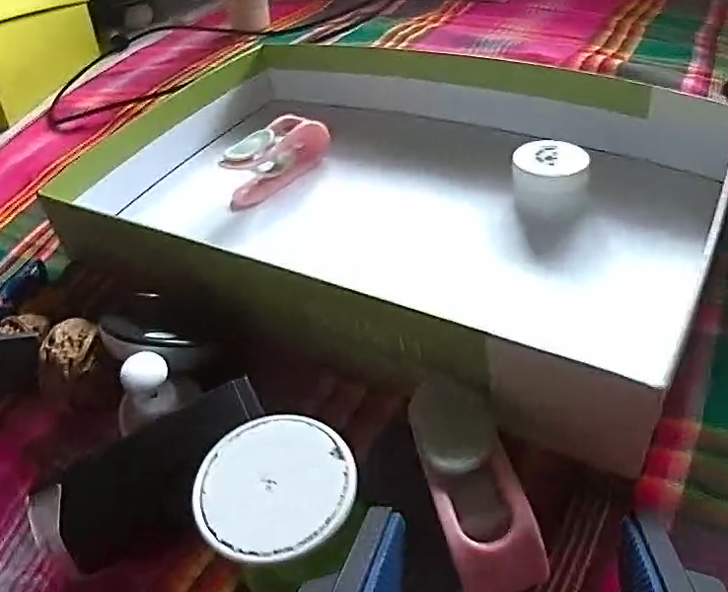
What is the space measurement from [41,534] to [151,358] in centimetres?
5.3

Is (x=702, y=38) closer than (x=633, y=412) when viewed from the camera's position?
No

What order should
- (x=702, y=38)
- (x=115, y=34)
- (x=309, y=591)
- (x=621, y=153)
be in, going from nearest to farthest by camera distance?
(x=309, y=591) < (x=621, y=153) < (x=702, y=38) < (x=115, y=34)

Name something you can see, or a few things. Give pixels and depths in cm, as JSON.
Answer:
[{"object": "pink holder", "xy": [485, 530], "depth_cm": 11.1}, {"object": "white-lidded green jar", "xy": [274, 488], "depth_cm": 11.3}, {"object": "black box", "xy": [154, 479], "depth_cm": 12.9}]

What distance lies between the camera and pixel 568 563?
0.118 meters

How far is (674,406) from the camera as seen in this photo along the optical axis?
0.141 meters

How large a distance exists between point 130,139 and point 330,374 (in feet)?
0.530

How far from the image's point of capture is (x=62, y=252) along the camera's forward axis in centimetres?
26.0

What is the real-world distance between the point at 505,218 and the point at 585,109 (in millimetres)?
65

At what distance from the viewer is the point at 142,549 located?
5.58 inches

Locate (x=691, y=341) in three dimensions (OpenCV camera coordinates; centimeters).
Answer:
(9.3, 1.2, 15.6)

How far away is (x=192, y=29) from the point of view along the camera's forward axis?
521 millimetres

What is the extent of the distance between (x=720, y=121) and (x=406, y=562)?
192 mm

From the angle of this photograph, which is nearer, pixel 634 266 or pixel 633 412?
pixel 633 412

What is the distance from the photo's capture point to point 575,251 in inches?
7.53

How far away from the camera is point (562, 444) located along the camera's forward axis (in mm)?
136

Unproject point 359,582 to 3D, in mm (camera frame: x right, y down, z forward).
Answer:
(-2, 45, 89)

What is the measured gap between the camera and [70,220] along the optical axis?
0.712ft
